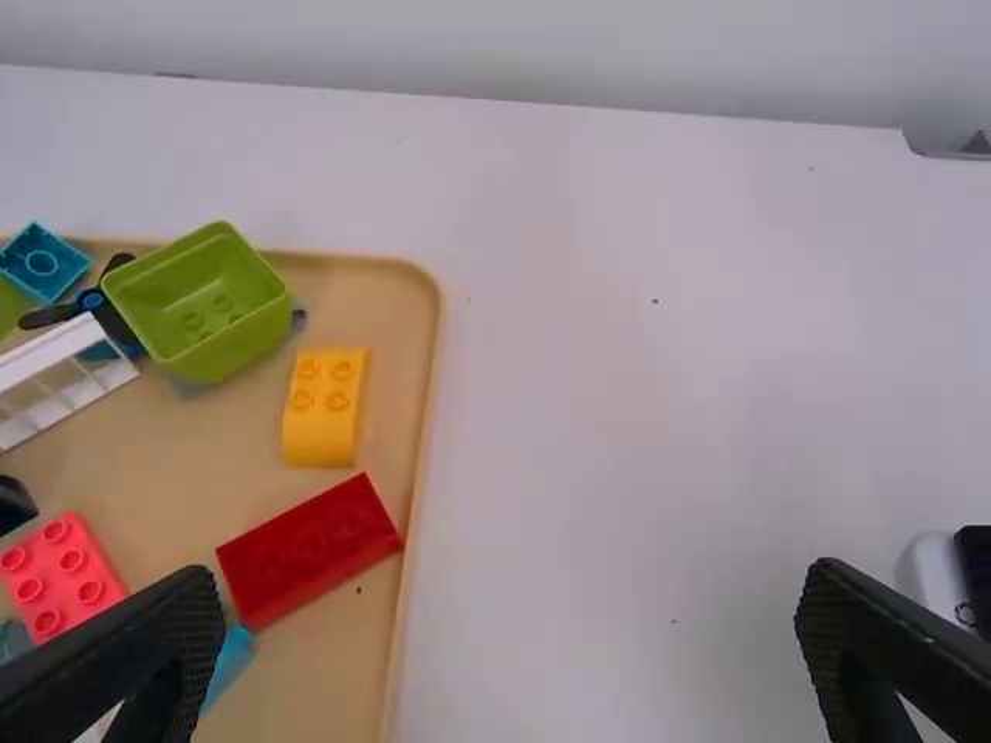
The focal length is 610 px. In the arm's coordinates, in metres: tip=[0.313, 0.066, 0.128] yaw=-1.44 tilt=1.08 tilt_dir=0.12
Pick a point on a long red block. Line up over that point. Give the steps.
Long red block: pixel (312, 551)
Where the gripper would land: (503, 722)
Gap right in the picture ~ -0.075 m
Gap up in the picture ~ 0.056 m
Picture right, in the arm's axes = (cos(yaw), sin(yaw)) = (cos(-1.44), sin(-1.44)) = (0.130, -0.991)
Picture up, in the arm's axes = (-sin(yaw), cos(yaw)) = (0.991, 0.130)
Move = gap right * picture right + gap up * picture up = -0.075 * (0.130, -0.991) + 0.056 * (0.991, 0.130) = (0.046, 0.082) m
New position = tip + move = (0.313, 0.066) + (0.046, 0.082) = (0.359, 0.148) m
Length of the move = sqrt(0.046**2 + 0.082**2) = 0.094 m
Lined up already (within 0.02 m)? 0.094 >= 0.02, so no
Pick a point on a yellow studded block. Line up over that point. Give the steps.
Yellow studded block: pixel (324, 409)
Where the gripper would land: (503, 722)
Gap right in the picture ~ -0.081 m
Gap up in the picture ~ 0.121 m
Picture right, in the arm's axes = (cos(yaw), sin(yaw)) = (cos(-1.44), sin(-1.44)) = (0.130, -0.991)
Picture up, in the arm's axes = (-sin(yaw), cos(yaw)) = (0.991, 0.130)
Move = gap right * picture right + gap up * picture up = -0.081 * (0.130, -0.991) + 0.121 * (0.991, 0.130) = (0.109, 0.096) m
New position = tip + move = (0.313, 0.066) + (0.109, 0.096) = (0.422, 0.162) m
Length of the move = sqrt(0.109**2 + 0.096**2) = 0.145 m
Lined up already (within 0.02 m)? 0.145 >= 0.02, so no
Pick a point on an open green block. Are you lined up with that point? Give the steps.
Open green block: pixel (200, 301)
Where the gripper would land: (503, 722)
Gap right in the picture ~ -0.151 m
Gap up in the picture ~ 0.180 m
Picture right, in the arm's axes = (cos(yaw), sin(yaw)) = (cos(-1.44), sin(-1.44)) = (0.130, -0.991)
Picture up, in the arm's axes = (-sin(yaw), cos(yaw)) = (0.991, 0.130)
Move = gap right * picture right + gap up * picture up = -0.151 * (0.130, -0.991) + 0.180 * (0.991, 0.130) = (0.159, 0.173) m
New position = tip + move = (0.313, 0.066) + (0.159, 0.173) = (0.472, 0.239) m
Length of the move = sqrt(0.159**2 + 0.173**2) = 0.235 m
Lined up (within 0.02 m)? 0.235 >= 0.02, so no
